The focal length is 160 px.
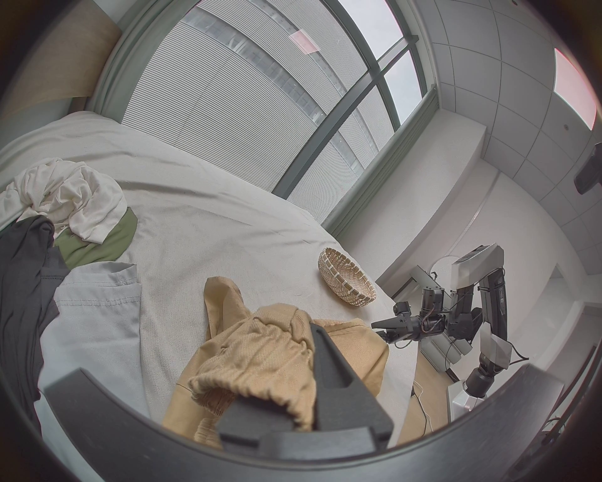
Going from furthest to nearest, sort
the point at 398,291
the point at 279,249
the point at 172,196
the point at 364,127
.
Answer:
the point at 398,291, the point at 364,127, the point at 279,249, the point at 172,196

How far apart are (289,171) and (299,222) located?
2.031 feet

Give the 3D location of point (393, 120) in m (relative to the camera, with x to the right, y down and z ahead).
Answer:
(1.142, -1.492, 1.543)

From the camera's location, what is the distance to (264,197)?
102.6 centimetres

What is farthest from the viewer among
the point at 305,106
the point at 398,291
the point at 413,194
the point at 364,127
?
the point at 398,291

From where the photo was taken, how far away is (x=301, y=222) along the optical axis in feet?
3.742

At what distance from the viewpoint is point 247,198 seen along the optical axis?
31.33 inches

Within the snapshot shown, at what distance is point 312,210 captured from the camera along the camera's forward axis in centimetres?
179.2

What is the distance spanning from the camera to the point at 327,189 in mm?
1700

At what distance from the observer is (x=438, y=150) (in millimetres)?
1563

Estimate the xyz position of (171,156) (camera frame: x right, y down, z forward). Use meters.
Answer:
(-0.610, -0.401, 0.587)

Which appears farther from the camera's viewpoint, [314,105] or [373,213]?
[373,213]

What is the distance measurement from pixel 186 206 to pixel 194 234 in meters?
0.120

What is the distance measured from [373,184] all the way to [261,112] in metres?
1.504

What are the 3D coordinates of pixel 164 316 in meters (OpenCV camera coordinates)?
(-0.191, 0.106, 0.175)

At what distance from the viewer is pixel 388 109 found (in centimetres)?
140.9

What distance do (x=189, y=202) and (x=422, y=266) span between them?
2.827 metres

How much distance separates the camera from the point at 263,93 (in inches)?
35.14

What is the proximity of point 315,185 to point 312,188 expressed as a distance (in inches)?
1.65

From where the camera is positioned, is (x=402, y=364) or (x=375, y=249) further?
(x=375, y=249)

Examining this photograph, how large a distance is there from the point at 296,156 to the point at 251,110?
22.56 inches

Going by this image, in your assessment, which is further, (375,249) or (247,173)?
(375,249)

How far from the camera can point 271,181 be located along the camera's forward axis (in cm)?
143.5
